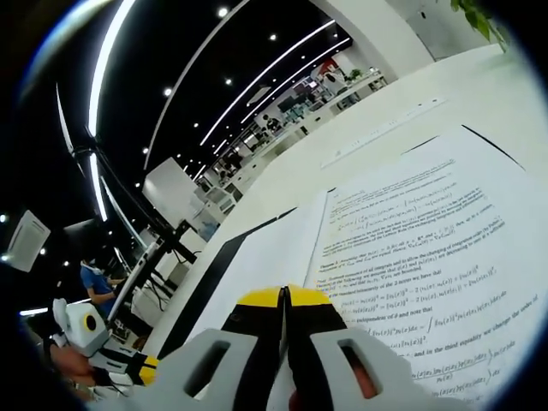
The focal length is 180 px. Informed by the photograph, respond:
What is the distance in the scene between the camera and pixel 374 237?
12.0 cm

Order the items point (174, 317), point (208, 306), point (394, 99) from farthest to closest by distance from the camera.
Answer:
point (394, 99) → point (174, 317) → point (208, 306)

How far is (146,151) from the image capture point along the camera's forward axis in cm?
313.9

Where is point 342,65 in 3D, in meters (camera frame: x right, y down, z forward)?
(2.351, -5.523, 5.016)

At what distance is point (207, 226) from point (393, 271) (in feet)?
14.02

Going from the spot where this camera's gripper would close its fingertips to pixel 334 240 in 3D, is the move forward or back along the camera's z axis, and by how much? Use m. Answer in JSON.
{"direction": "forward", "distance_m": 0.027}

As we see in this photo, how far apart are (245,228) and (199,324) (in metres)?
0.24

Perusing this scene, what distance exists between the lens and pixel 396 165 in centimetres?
16.1

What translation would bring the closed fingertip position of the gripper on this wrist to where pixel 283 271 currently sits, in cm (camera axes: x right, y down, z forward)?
(-0.1, 0.0, 4.9)

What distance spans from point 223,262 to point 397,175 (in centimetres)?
32.3

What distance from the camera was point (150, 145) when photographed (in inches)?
119.05

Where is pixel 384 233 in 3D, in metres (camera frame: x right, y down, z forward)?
(0.075, 0.017, 0.116)

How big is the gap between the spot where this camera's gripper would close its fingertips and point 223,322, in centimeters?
11.1

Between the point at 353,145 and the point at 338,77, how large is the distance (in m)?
4.31

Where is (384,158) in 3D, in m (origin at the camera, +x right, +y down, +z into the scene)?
(0.138, -0.068, 0.207)

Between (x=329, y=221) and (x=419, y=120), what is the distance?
23.5 cm

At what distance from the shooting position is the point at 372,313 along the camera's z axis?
0.08 m

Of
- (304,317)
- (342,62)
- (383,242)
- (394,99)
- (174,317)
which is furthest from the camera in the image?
(342,62)

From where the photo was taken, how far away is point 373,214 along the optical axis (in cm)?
13.8

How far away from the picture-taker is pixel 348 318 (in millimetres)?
87

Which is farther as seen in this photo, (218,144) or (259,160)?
(218,144)

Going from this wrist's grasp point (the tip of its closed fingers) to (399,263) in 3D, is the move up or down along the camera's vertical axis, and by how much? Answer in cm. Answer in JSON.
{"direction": "up", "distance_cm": 2.9}

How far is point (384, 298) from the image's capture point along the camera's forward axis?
80 millimetres

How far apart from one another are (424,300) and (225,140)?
6162 millimetres

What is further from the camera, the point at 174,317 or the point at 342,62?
the point at 342,62

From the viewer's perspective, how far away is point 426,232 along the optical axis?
0.09 metres

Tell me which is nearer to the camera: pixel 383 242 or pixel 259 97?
pixel 383 242
